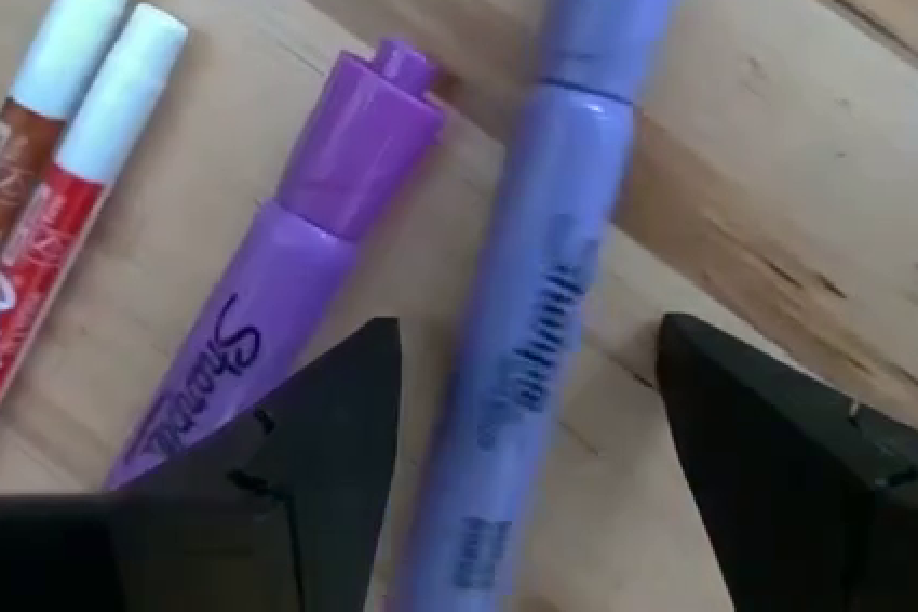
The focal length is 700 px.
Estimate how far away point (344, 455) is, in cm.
7.4
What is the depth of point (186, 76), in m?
0.12
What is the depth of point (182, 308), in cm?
12.3
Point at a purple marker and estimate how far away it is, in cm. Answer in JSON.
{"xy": [528, 321], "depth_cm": 9.6}
